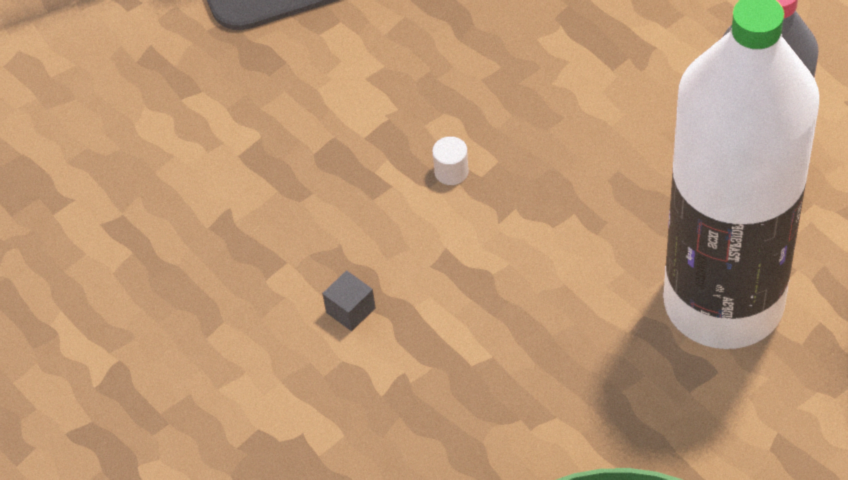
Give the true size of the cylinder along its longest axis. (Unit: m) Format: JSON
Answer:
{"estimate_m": 0.04}
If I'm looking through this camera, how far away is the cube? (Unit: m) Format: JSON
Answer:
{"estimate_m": 1.39}
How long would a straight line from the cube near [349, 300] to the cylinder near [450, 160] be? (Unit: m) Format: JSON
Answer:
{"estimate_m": 0.14}
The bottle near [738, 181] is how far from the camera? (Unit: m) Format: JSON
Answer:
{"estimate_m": 1.22}
